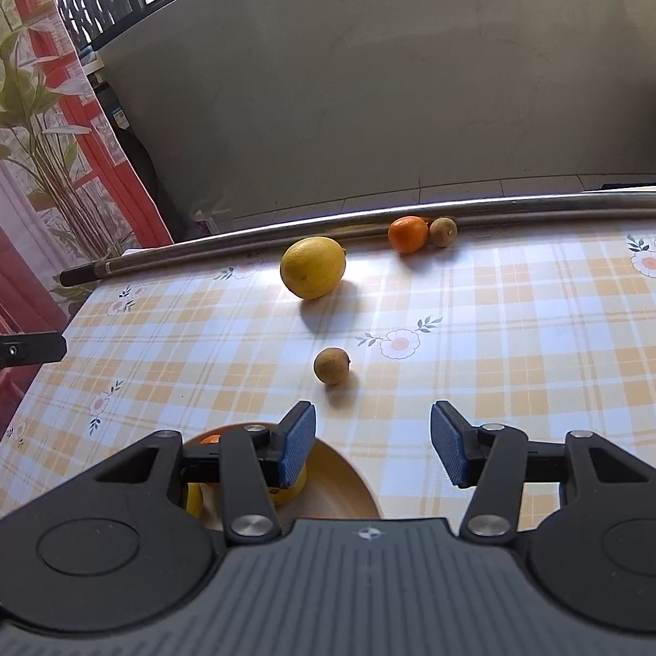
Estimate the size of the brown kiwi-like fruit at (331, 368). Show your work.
Actual size: about 2.8 cm
Endpoints: (331, 347), (331, 385)
Apparent size = 385 - 347 = 38 px
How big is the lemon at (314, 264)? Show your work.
Actual size: about 6.0 cm
Endpoints: (289, 290), (336, 242)
Apparent size = sqrt((336 - 289)^2 + (290 - 242)^2) = 67 px
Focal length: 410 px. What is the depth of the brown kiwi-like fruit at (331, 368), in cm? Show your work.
Distance from the camera = focal length * actual size / apparent size = 410 * 2.8 / 38 = 30.2 cm
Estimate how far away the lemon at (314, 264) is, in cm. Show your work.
Distance from the camera = focal length * actual size / apparent size = 410 * 6.0 / 67 = 36.7 cm
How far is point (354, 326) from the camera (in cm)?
34.4
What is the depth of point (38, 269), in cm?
68.1
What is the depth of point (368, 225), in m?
0.422
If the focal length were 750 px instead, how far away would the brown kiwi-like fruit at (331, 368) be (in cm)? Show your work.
Distance from the camera = focal length * actual size / apparent size = 750 * 2.8 / 38 = 55.3 cm
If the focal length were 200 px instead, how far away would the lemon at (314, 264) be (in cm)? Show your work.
Distance from the camera = focal length * actual size / apparent size = 200 * 6.0 / 67 = 17.9 cm
